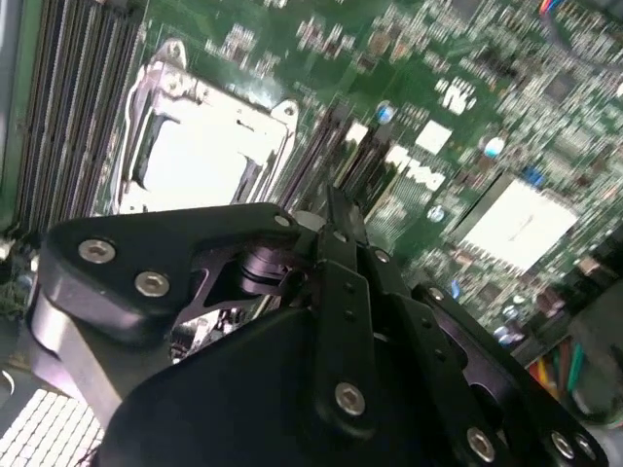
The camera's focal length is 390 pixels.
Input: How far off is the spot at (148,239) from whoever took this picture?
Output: 80 millimeters
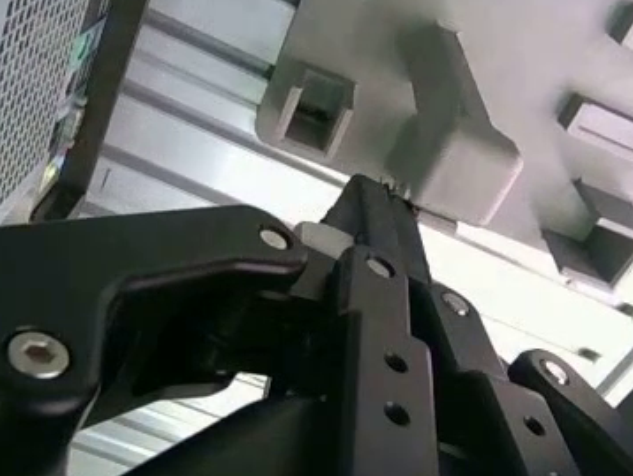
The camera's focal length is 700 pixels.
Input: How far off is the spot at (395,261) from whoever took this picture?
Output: 125 millimeters
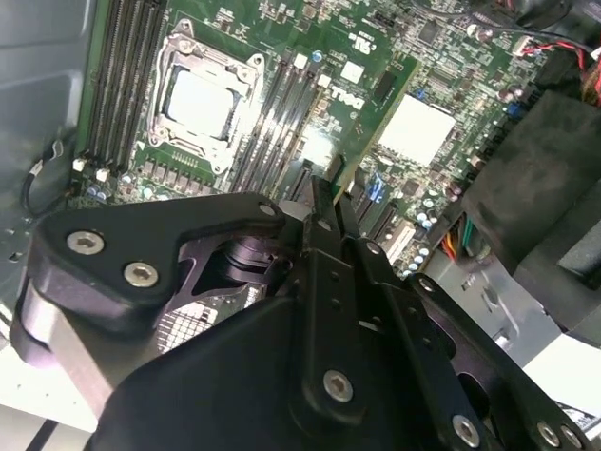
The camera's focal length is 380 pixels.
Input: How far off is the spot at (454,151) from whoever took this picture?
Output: 300 millimeters
